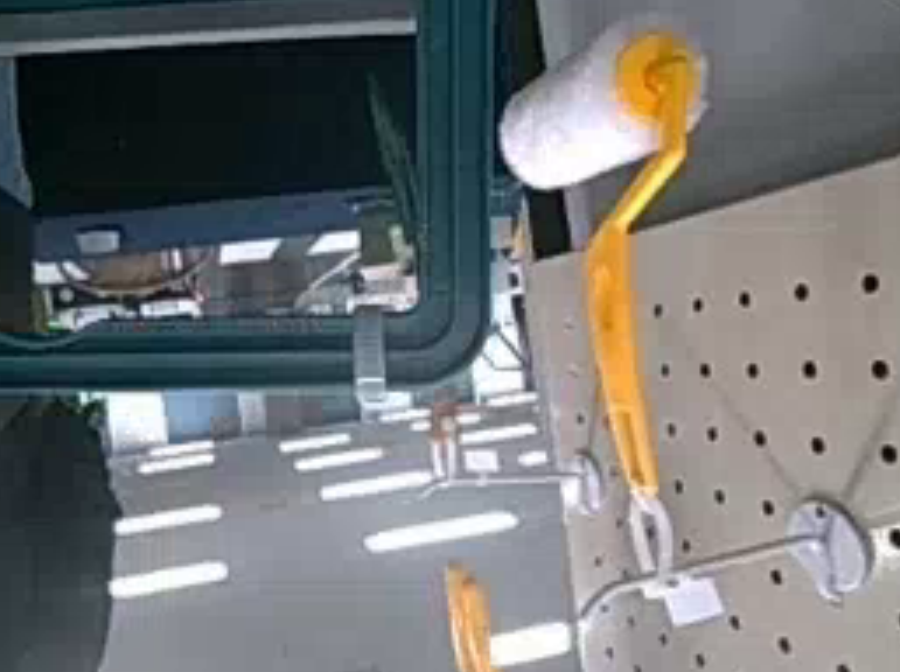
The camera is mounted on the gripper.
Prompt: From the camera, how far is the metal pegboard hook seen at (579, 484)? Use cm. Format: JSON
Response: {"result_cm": 45.2}

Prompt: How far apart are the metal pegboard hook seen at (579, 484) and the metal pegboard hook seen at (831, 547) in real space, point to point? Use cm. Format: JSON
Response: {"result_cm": 17.8}

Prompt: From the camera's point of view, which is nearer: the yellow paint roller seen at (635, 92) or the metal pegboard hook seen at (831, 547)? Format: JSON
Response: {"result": "yellow paint roller"}

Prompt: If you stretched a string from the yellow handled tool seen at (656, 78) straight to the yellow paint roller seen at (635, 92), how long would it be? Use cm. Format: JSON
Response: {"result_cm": 0.7}

